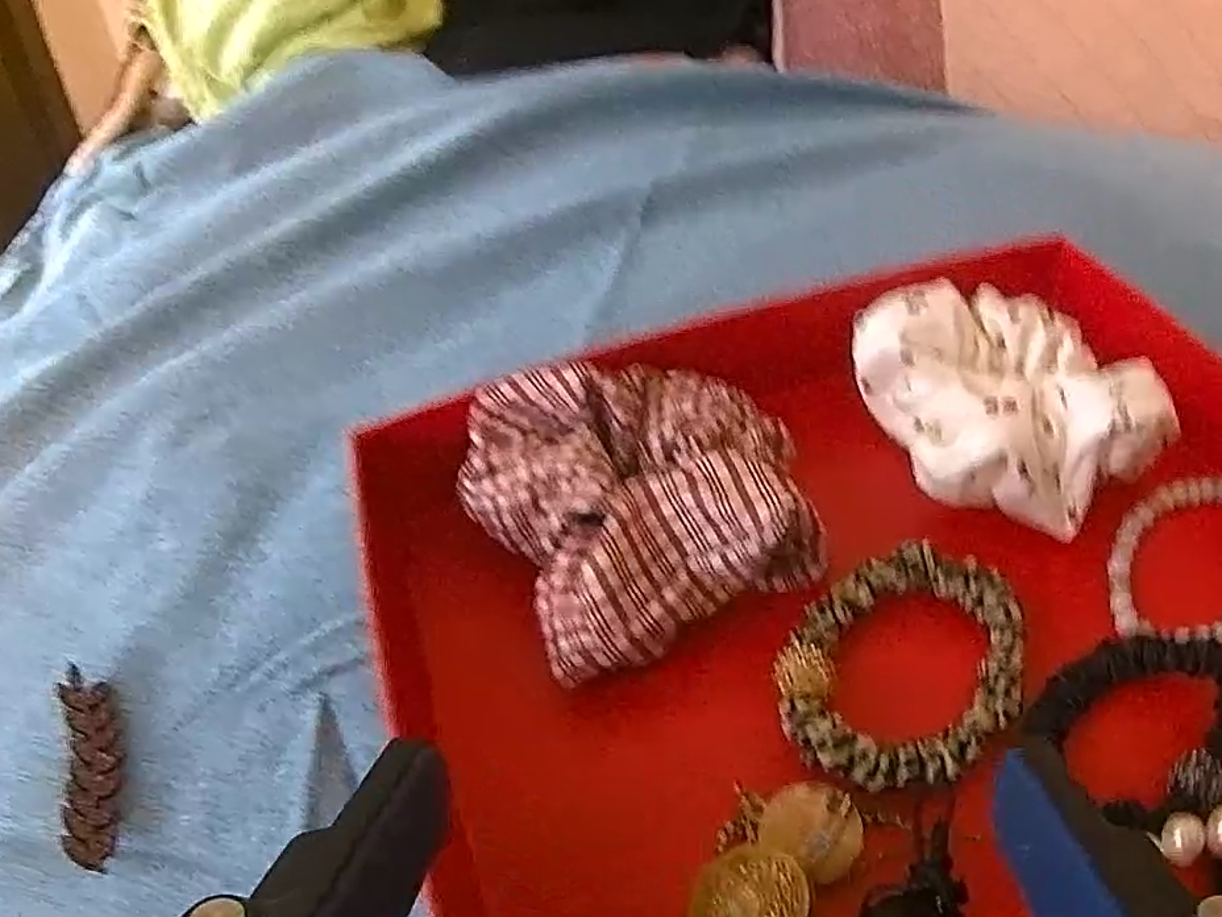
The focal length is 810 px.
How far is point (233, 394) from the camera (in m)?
0.26
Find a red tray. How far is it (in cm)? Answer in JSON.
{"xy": [466, 705], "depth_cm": 18.0}
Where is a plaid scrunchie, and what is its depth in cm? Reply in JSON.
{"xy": [637, 521], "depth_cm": 17.8}
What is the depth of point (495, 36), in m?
0.46
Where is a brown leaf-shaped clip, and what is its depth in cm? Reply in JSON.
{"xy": [91, 771], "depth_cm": 16.0}
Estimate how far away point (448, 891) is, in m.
0.13
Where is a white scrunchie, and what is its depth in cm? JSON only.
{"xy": [1006, 402], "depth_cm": 18.7}
